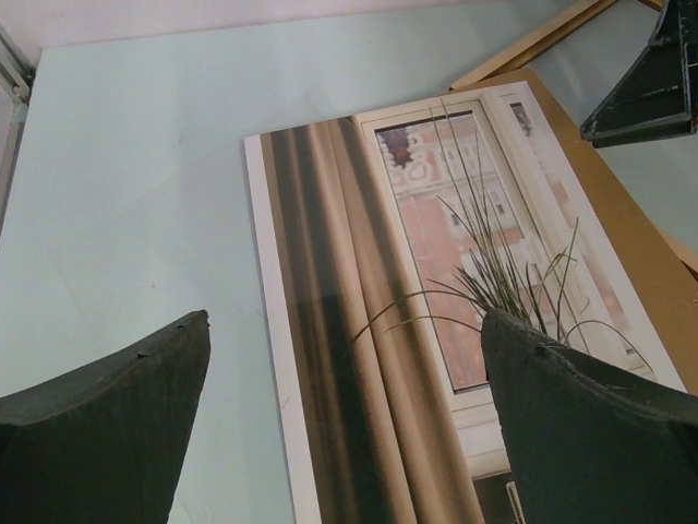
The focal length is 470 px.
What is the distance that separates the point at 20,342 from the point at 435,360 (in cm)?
34.0

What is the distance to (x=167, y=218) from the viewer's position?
43.9cm

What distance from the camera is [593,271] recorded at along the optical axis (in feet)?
1.318

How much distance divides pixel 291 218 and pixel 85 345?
20.2 cm

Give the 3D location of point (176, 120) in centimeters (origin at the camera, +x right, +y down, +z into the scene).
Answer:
(-18.4, -15.0, 49.6)

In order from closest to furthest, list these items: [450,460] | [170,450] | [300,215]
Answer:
[170,450]
[450,460]
[300,215]

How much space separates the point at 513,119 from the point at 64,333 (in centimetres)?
45.6

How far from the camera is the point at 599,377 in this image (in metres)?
0.090

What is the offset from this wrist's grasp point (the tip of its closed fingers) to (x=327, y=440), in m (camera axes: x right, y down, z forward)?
(-0.014, 0.111, 0.193)

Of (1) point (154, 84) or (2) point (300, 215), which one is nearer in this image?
(2) point (300, 215)

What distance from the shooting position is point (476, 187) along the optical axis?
17.43 inches

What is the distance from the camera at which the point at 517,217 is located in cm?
42.8

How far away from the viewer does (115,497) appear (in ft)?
0.291

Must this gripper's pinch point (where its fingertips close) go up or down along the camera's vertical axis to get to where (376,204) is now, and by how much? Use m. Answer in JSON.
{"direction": "up", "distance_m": 0.073}

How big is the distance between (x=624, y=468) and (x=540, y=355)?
3.3 centimetres

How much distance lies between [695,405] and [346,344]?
1.021ft

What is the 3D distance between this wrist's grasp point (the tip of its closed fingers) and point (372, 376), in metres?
0.227

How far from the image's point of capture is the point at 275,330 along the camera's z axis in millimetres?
383

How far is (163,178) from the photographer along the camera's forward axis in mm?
461

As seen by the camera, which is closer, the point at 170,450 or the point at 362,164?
the point at 170,450

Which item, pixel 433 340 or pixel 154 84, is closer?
pixel 433 340

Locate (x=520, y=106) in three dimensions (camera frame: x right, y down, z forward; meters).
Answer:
(0.175, -0.158, 0.476)

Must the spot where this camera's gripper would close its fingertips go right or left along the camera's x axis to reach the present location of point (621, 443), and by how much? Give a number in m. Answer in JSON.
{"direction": "right", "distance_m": 0.044}

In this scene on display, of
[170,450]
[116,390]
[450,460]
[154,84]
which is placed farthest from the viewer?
[154,84]

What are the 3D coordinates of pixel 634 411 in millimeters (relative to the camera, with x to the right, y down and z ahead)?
(44, 23, 71)

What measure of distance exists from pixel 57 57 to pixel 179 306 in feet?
1.206

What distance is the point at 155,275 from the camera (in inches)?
16.18
